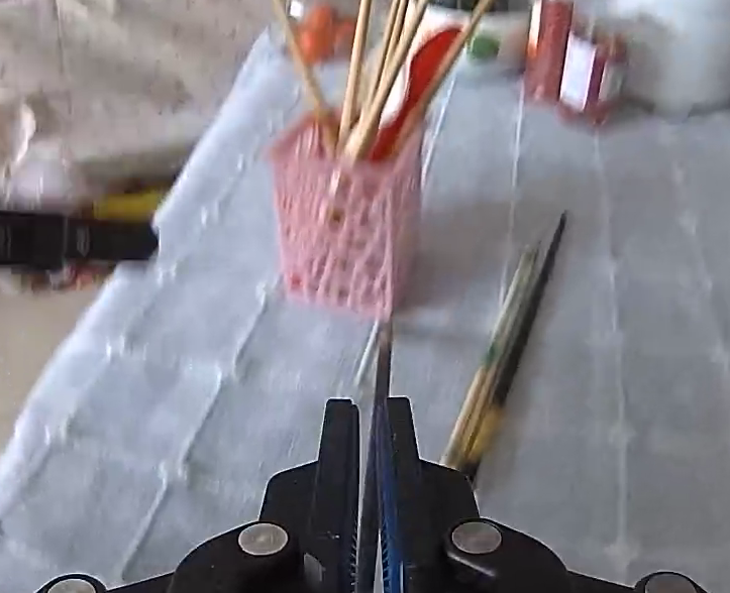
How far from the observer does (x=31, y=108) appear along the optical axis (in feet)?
2.297

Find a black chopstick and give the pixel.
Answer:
(385,361)

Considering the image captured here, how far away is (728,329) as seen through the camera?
0.353 m

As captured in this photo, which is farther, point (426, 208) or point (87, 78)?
point (87, 78)

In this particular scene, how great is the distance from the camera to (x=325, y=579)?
3.06 inches

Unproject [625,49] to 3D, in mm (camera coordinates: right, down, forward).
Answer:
(233, -218, 490)

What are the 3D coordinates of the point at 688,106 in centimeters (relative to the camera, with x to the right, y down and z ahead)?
(33.4, -19.2, 55.9)

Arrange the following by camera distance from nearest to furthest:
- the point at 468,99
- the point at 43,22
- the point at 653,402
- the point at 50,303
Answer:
the point at 653,402 → the point at 468,99 → the point at 43,22 → the point at 50,303

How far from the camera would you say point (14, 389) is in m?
0.719

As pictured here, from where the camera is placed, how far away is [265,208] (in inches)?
17.93

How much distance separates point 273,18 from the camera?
0.749 meters

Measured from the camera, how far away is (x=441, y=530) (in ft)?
0.281

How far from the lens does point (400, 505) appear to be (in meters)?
0.091

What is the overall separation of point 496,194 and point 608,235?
92 millimetres

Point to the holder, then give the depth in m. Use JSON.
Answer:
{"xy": [352, 225], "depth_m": 0.335}

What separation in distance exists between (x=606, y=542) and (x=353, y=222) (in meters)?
0.208

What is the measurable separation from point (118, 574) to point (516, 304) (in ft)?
0.884

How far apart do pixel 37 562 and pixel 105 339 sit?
15.1 cm

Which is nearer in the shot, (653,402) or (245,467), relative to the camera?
(245,467)
